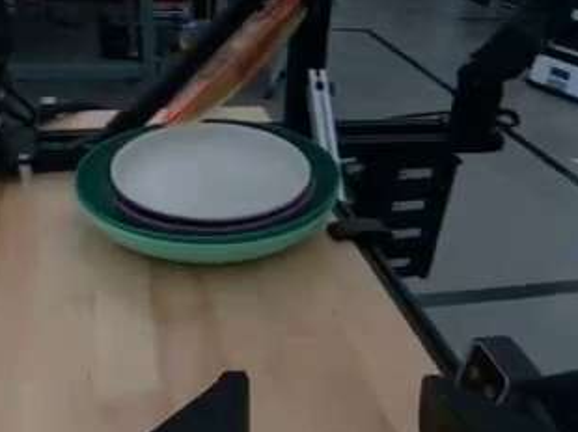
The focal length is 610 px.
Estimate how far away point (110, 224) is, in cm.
51.0
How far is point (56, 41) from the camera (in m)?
3.236
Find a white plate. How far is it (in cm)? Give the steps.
Pixel: (209, 174)
Endpoints: (110, 173), (310, 173)
Apparent span = 310 - 110 = 200 px
Physical span ≈ 18.8 cm
Depth = focal length * physical span / apparent span = 610 * 18.8 / 200 = 57.3 cm
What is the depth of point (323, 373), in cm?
44.1
